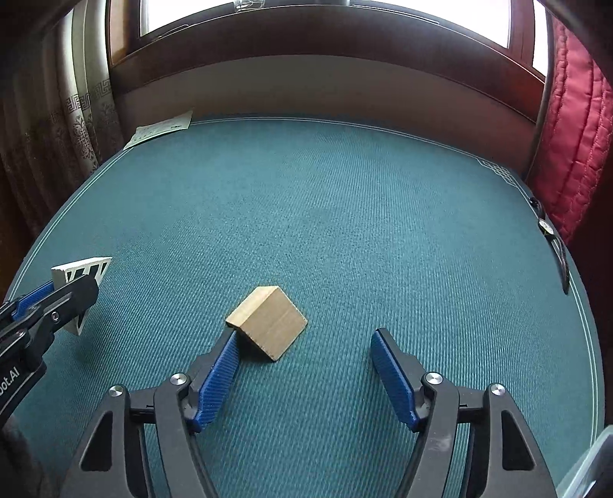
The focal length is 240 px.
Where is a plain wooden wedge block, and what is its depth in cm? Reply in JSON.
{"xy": [269, 324], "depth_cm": 11.5}
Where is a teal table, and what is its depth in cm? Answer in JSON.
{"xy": [345, 192], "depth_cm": 20.3}
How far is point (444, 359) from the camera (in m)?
0.114
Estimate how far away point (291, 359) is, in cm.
11.7
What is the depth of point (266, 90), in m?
0.349
